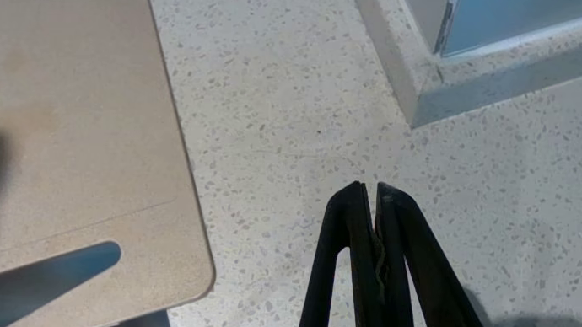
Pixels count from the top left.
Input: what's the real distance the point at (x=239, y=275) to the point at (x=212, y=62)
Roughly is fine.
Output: about 0.15 m
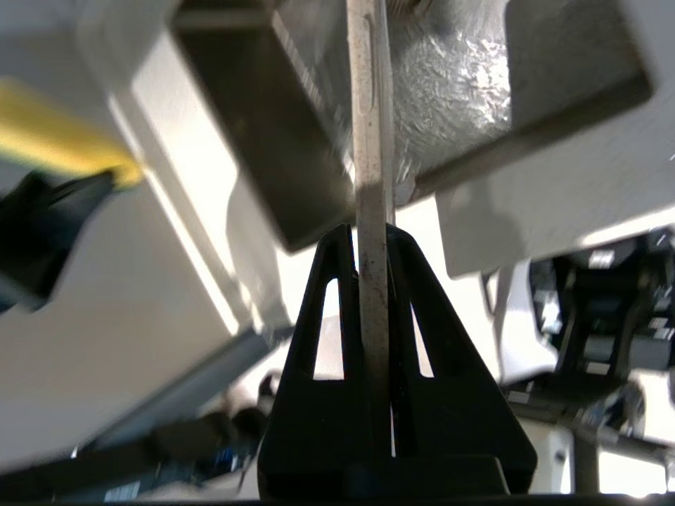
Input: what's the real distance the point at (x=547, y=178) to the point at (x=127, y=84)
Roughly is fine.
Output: about 0.76 m
